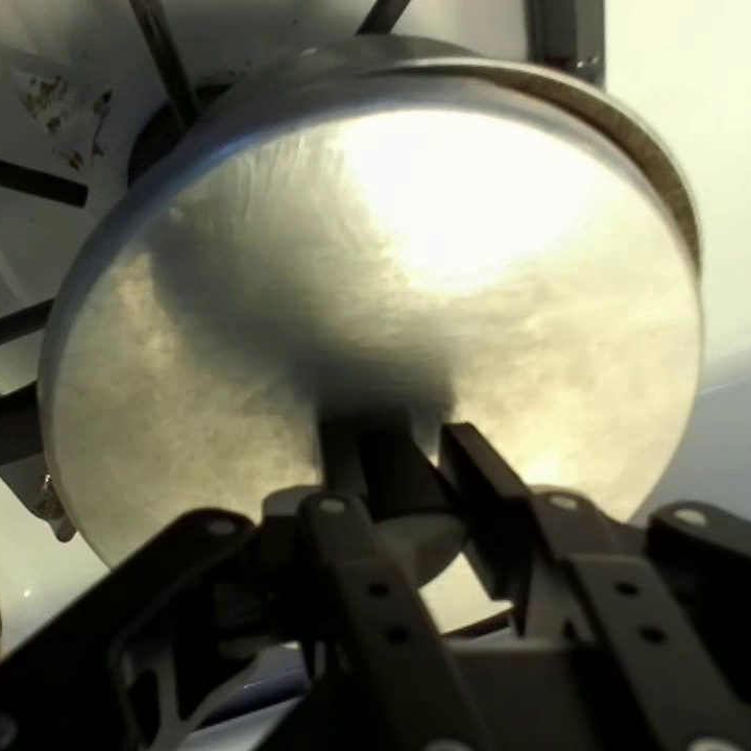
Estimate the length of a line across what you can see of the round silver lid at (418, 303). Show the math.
Actual size ≈ 13.5 cm
Edges: (46, 337), (696, 278)
Size in the image = sqrt((696 - 46)^2 + (337 - 278)^2) = 653 px
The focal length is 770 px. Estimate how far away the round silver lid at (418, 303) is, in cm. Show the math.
Distance from the camera = focal length * actual size / size in the image = 770 * 13.5 / 653 = 15.9 cm
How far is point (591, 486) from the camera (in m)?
0.187
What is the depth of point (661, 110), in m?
0.273
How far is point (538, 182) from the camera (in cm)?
14.5
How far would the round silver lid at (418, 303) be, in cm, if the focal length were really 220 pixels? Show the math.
Distance from the camera = focal length * actual size / size in the image = 220 * 13.5 / 653 = 4.5 cm
